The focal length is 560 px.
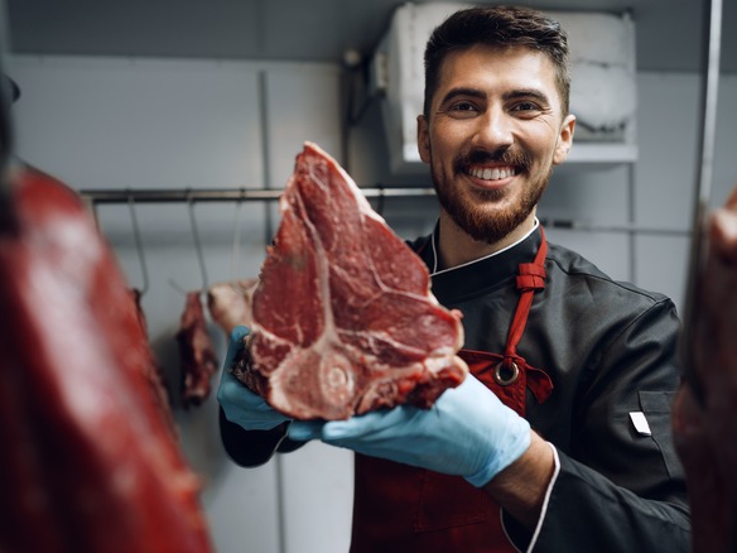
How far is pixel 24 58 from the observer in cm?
250

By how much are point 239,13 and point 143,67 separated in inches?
25.8

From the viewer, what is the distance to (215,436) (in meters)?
2.62

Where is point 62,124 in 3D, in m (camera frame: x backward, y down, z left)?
(-2.53, -0.68, 1.38)

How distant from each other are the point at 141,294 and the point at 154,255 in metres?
0.24

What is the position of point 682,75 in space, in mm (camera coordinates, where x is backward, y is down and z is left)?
(-3111, -1108, -1726)

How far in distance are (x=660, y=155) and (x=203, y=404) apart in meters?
2.72

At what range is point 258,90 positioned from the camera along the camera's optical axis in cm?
269

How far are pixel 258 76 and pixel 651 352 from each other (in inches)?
83.8

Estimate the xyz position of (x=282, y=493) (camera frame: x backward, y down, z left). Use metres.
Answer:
(-2.64, 1.02, 0.41)

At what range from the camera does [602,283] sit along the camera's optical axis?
155cm

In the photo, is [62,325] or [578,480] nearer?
[62,325]

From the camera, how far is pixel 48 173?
248 cm

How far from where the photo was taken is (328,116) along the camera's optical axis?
8.97 feet

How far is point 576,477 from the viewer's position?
1.08 metres

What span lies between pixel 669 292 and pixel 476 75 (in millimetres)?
2227

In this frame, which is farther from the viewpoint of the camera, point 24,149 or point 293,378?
point 24,149

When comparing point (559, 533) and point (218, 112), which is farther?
point (218, 112)

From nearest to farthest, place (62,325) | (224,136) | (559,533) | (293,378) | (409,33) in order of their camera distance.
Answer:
(62,325), (293,378), (559,533), (409,33), (224,136)

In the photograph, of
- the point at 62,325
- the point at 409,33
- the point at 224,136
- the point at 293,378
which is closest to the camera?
the point at 62,325

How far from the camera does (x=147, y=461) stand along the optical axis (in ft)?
1.36

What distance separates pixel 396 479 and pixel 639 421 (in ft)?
1.98

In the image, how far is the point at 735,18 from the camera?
98.3 inches
